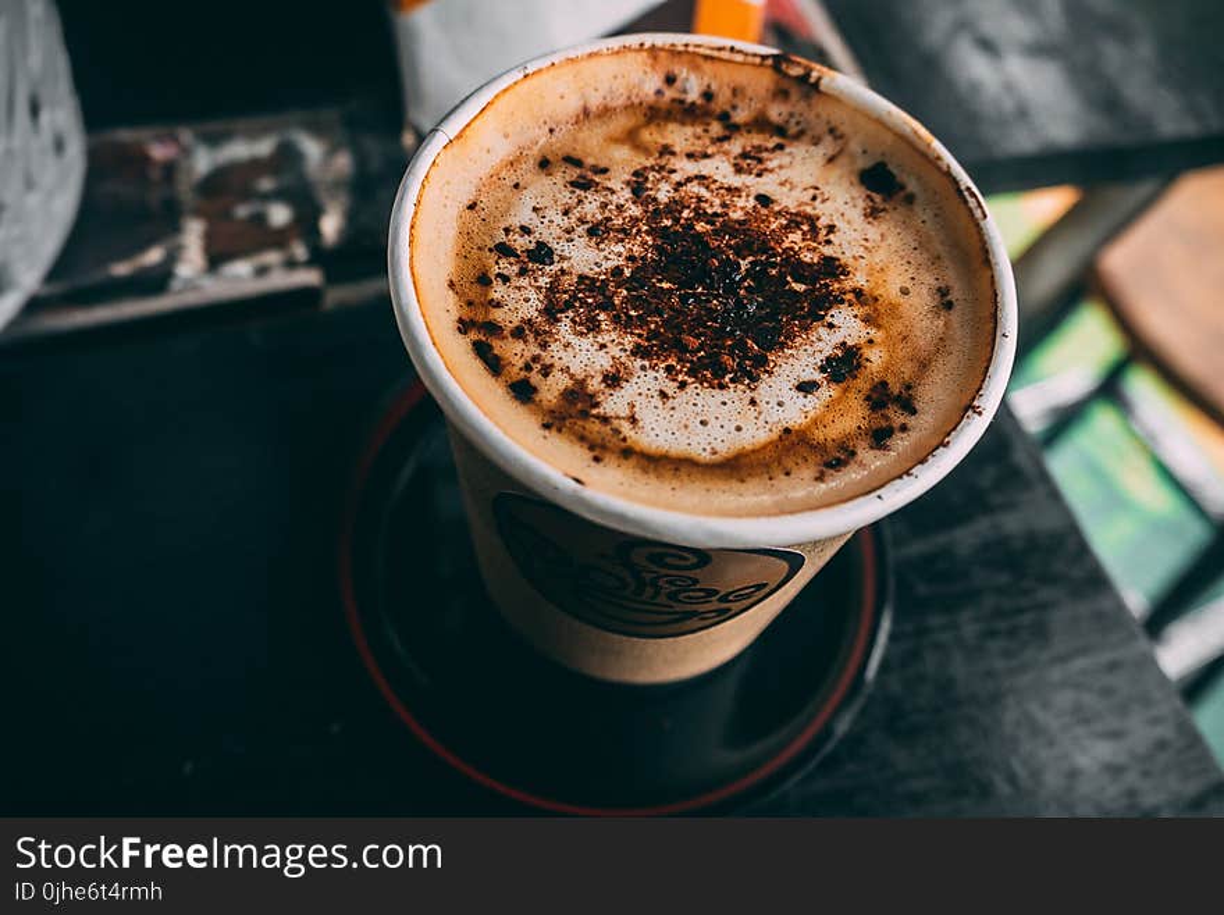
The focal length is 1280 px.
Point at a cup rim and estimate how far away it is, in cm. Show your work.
Location: (661, 516)
Edge pixels: (388, 271), (1000, 399)
Apparent span = sqrt((1000 - 388)^2 + (399 - 271)^2) = 625 px
Real span: about 8.2 cm
Depth = focal length * real span / apparent span = 1280 * 8.2 / 625 = 16.8 cm
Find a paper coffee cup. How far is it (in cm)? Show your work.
Location: (627, 547)
Edge pixels: (566, 664), (844, 79)
Apparent span = sqrt((844 - 566)^2 + (664 - 79)^2) = 648 px
Real span: about 9.3 cm
Depth = focal length * real span / apparent span = 1280 * 9.3 / 648 = 18.4 cm
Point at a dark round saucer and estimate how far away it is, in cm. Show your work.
Location: (565, 707)
Edge pixels: (344, 581), (836, 736)
Apparent span = sqrt((836 - 344)^2 + (736 - 581)^2) = 516 px
Real span: about 9.0 cm
Depth = focal length * real span / apparent span = 1280 * 9.0 / 516 = 22.3 cm
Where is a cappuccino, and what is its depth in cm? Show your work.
Location: (703, 280)
Edge pixels: (419, 205), (991, 355)
Apparent span = sqrt((991 - 419)^2 + (355 - 205)^2) = 591 px
Real span: about 8.9 cm
Depth = focal length * real span / apparent span = 1280 * 8.9 / 591 = 19.3 cm
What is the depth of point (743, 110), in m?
0.21
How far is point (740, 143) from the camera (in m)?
0.21
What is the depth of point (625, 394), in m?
0.18
